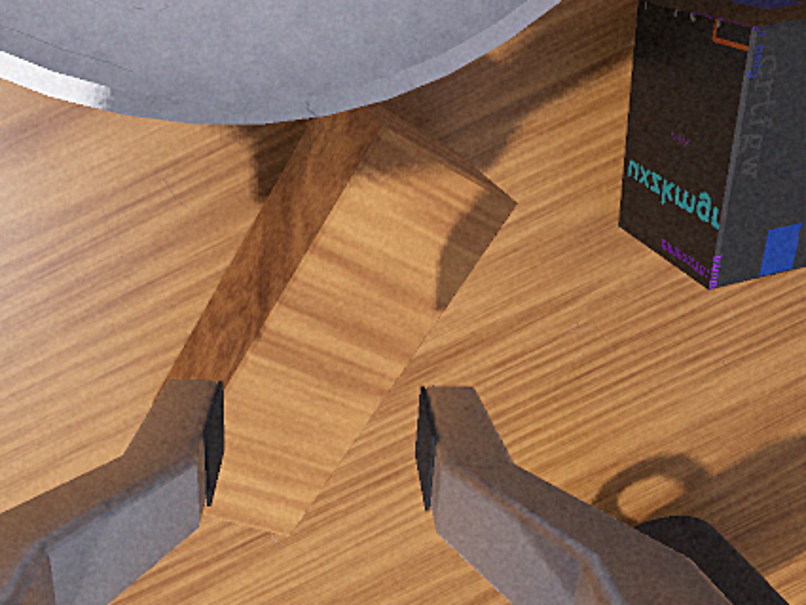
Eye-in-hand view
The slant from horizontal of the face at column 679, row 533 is 87°.
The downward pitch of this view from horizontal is 56°.
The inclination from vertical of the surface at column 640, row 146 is 0°.
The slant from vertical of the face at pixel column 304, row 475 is 90°.
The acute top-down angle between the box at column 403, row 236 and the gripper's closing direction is 60°.
